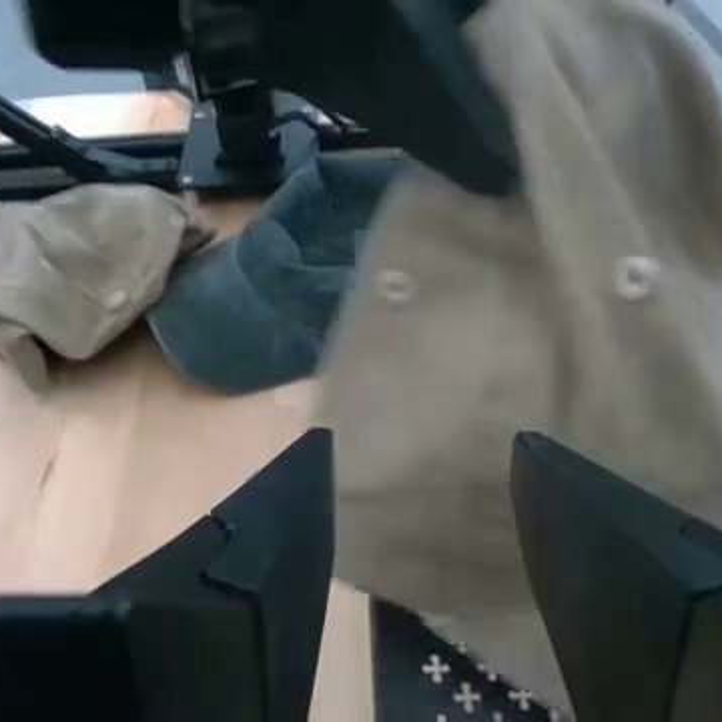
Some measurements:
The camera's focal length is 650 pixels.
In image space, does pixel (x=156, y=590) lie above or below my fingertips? below
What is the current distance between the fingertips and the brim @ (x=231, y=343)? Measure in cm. 34.6
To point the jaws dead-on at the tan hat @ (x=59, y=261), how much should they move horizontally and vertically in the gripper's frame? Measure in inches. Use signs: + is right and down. (-8.5, 1.5)
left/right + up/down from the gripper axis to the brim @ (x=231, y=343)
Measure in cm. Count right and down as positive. (-9.5, 9.0)
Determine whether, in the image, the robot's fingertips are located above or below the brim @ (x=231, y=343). below
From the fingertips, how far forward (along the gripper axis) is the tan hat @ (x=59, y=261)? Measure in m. 0.345
